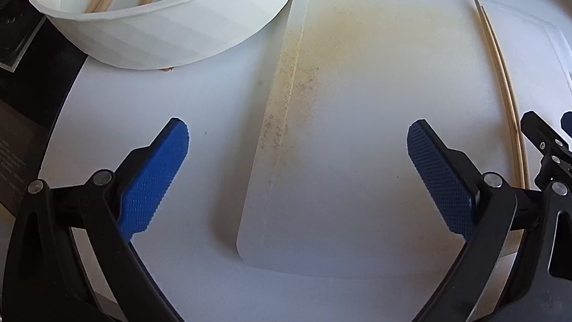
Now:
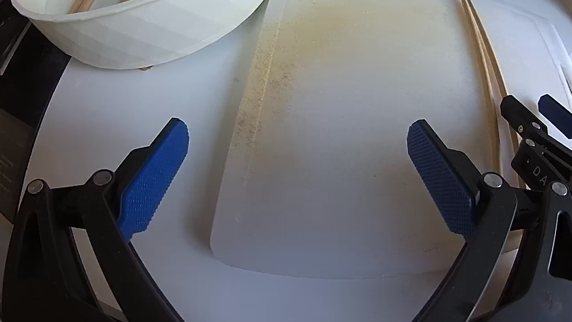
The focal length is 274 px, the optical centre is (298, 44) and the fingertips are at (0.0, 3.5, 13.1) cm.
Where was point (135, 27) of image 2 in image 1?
[163, 28]
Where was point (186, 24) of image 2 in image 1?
[214, 26]
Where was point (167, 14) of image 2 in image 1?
[196, 15]
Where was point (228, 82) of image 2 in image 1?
[252, 84]
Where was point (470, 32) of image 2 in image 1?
[487, 40]
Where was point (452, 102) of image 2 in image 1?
[466, 109]
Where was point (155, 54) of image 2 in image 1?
[179, 55]
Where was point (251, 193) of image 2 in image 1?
[277, 195]
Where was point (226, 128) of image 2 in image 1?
[251, 130]
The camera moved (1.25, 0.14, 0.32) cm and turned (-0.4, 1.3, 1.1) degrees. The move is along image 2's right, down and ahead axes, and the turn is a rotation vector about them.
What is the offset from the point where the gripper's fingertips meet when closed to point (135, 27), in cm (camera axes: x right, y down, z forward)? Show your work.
Match in image 1: (163, 28)
Lens distortion: too large to triangulate
Depth by eye ≈ 13.3 cm
Right of the camera ≈ -9.1 cm
Down from the camera ≈ -1.0 cm
From the fingertips = (right, down, depth) - fingertips = (-9.1, -1.0, 13.3) - (0.0, 3.5, 13.1) = (-9.1, -4.5, 0.2) cm
Would closing now pinch that exact spot? no
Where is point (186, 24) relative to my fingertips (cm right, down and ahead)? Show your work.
Match in image 1: (214, 26)
Lens distortion: too large to triangulate
Depth by eye ≈ 15.6 cm
Right of the camera ≈ -6.8 cm
Down from the camera ≈ -1.2 cm
From the fingertips = (right, down, depth) - fingertips = (-6.8, -1.2, 15.6) - (0.0, 3.5, 13.1) = (-6.8, -4.7, 2.5) cm
Would closing now pinch that exact spot? no
